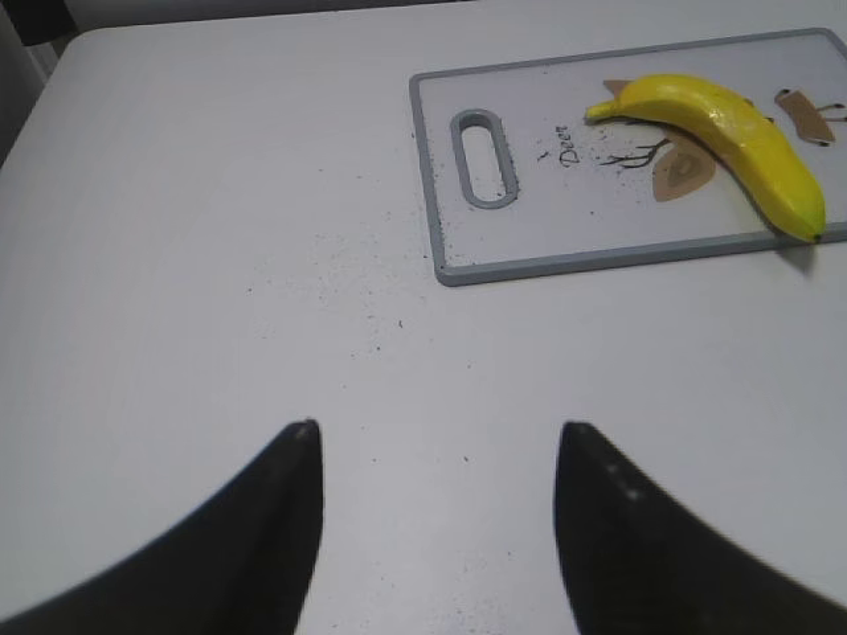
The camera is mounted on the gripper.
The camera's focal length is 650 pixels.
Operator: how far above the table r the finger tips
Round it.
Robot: I'd estimate 22cm.
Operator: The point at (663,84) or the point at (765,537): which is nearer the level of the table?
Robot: It's the point at (765,537).
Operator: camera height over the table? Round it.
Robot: It's 33cm up.
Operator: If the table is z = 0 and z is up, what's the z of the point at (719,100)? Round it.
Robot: Its height is 4cm.
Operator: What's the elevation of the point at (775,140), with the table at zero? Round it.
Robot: Its height is 4cm.
